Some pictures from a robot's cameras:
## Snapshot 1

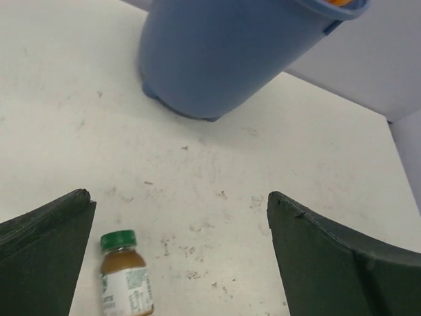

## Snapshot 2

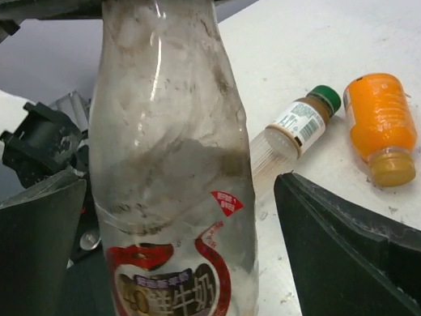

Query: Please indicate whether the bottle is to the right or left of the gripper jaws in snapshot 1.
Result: left
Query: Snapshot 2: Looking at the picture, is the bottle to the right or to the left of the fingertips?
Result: right
